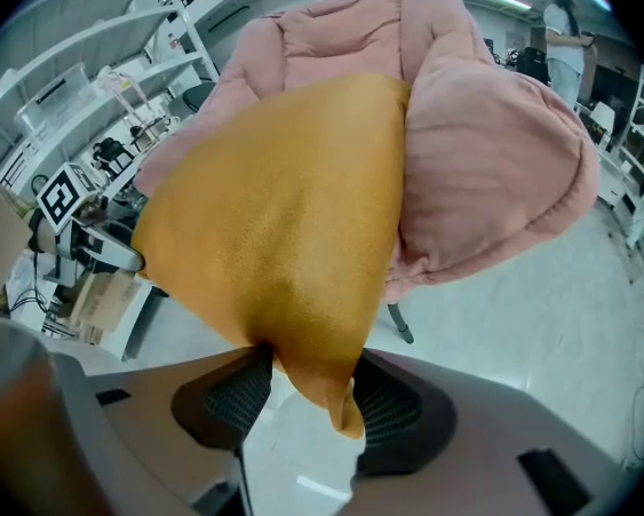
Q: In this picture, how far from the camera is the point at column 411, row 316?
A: approx. 521 millimetres
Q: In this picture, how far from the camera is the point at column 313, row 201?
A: approx. 99 millimetres
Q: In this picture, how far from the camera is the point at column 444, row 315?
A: approx. 525 millimetres
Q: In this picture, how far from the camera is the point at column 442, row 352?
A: approx. 463 millimetres
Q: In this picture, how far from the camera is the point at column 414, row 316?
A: approx. 522 millimetres
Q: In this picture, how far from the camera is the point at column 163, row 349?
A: approx. 424 millimetres
